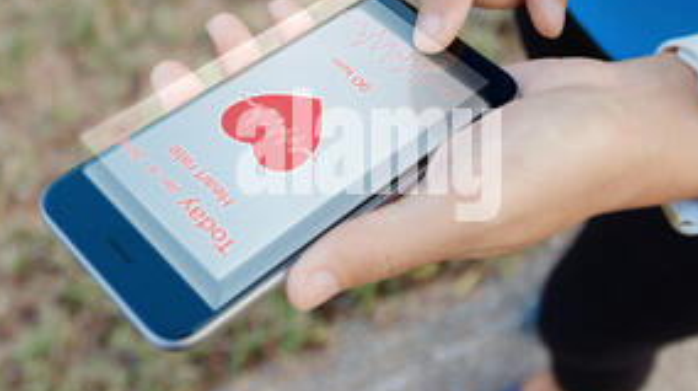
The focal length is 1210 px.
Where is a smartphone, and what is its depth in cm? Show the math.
Location: (266, 165)
Edge pixels: (94, 274), (468, 47)
Span in pixels = √((468 - 94)² + (274 - 47)²) = 437 px
True span ≈ 14.2 cm
Distance = focal length · true span / span in pixels = 1210 · 14.2 / 437 = 39.3 cm
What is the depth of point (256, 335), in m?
0.558
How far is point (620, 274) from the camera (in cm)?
42.8
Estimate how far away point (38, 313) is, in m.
0.559
